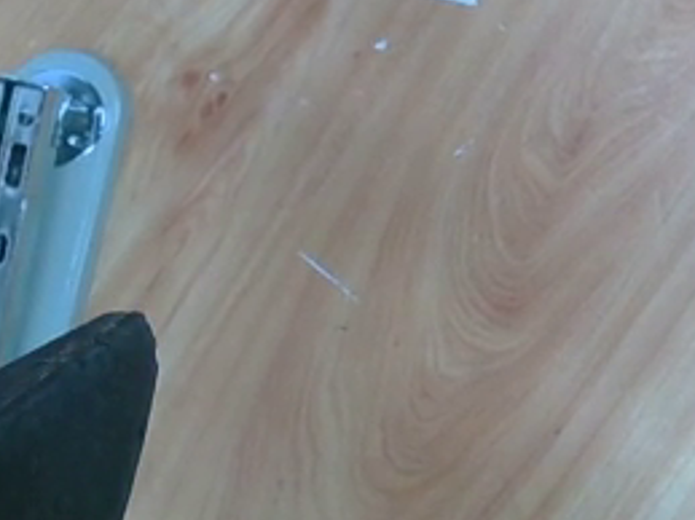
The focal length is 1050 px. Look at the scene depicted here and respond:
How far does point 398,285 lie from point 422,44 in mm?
73

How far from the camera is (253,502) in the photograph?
0.317 meters

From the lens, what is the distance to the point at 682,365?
0.303 metres

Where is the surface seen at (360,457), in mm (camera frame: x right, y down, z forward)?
(4, 58, 313)

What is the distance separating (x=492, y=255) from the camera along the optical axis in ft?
1.019

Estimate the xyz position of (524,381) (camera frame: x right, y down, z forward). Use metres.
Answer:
(0.053, 0.036, 0.309)

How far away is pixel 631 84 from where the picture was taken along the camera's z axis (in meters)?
0.307

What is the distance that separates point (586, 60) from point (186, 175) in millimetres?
125

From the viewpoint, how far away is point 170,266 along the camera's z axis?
1.053 ft

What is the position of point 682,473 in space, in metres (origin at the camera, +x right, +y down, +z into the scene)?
(0.099, 0.063, 0.303)

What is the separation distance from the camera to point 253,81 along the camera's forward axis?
12.58 inches

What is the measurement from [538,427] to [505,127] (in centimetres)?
9.0

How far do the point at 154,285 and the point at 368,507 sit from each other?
92mm

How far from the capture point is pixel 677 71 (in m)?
0.305

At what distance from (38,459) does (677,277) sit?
0.229 m

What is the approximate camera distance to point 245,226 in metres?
0.319

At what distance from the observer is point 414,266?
313 millimetres

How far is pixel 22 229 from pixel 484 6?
0.148 m
